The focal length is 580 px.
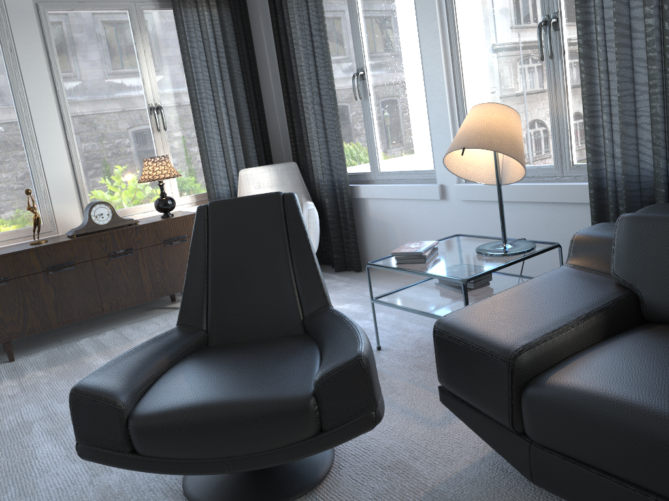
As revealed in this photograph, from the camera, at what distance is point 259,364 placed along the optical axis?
1.69m

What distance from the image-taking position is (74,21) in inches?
148

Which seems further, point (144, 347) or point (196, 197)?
point (196, 197)

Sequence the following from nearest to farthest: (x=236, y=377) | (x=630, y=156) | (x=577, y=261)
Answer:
(x=236, y=377)
(x=577, y=261)
(x=630, y=156)

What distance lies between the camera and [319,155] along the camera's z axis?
13.4 feet

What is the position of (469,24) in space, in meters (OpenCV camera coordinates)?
(0.70, -1.06, 3.01)

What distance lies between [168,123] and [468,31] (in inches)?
87.0

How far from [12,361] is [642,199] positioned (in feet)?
10.8

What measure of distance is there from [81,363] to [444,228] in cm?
213

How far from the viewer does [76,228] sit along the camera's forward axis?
3510mm

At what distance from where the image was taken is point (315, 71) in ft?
12.9

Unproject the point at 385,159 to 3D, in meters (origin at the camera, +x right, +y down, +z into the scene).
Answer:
(0.33, -0.45, 3.81)

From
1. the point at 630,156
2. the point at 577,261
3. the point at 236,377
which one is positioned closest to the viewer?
the point at 236,377

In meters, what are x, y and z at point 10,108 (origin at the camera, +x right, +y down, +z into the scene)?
(-2.00, -0.74, 3.58)

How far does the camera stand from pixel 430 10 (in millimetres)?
3129

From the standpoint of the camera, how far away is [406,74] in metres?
3.47

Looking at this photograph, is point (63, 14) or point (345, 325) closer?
point (345, 325)

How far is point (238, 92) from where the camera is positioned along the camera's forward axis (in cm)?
424

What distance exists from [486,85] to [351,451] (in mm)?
2000

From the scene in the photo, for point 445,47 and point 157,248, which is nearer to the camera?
point 445,47

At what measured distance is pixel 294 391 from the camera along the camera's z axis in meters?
1.50

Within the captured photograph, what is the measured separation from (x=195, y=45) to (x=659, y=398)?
3672mm

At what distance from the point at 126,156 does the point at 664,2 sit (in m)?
3.26
